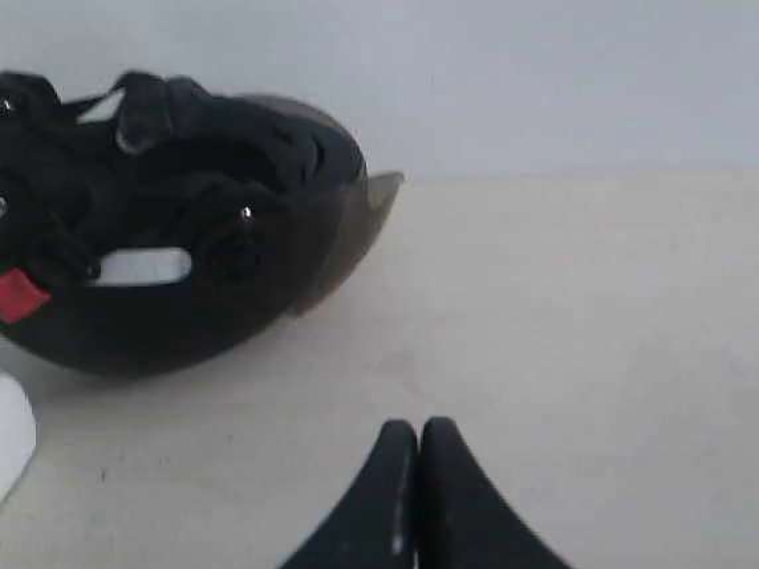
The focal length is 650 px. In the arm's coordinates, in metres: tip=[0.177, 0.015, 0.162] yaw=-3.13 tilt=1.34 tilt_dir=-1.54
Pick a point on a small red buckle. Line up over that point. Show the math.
Small red buckle: pixel (21, 297)
Where the gripper would land: below the image
Error right in the image ~ -0.207 m
Error up in the image ~ 0.194 m
Image right, in the arm's axes = (cos(yaw), sin(yaw)) = (cos(-3.13), sin(-3.13)) = (-1.000, -0.012)
Image up, in the arm's axes = (-sin(yaw), cos(yaw)) = (0.012, -1.000)
Move = error right * image right + error up * image up = -0.207 * (-1.000, -0.012) + 0.194 * (0.012, -1.000) = (0.209, -0.192) m
New position = tip + move = (0.177, 0.015) + (0.209, -0.192) = (0.386, -0.177) m
Distance to move = sqrt(0.209**2 + (-0.192)**2) = 0.284 m
Lined up to begin with (within 0.02 m)? 0.284 >= 0.02, so no
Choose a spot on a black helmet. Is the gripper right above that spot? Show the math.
Black helmet: pixel (166, 265)
Where the gripper would land: below the image
Error right in the image ~ -0.140 m
Error up in the image ~ 0.216 m
Image right, in the arm's axes = (cos(yaw), sin(yaw)) = (cos(-3.13), sin(-3.13)) = (-1.000, -0.012)
Image up, in the arm's axes = (-sin(yaw), cos(yaw)) = (0.012, -1.000)
Move = error right * image right + error up * image up = -0.140 * (-1.000, -0.012) + 0.216 * (0.012, -1.000) = (0.143, -0.214) m
New position = tip + move = (0.177, 0.015) + (0.143, -0.214) = (0.320, -0.199) m
Distance to move = sqrt(0.143**2 + (-0.214)**2) = 0.257 m
Lined up (within 0.02 m)? 0.257 >= 0.02, so no
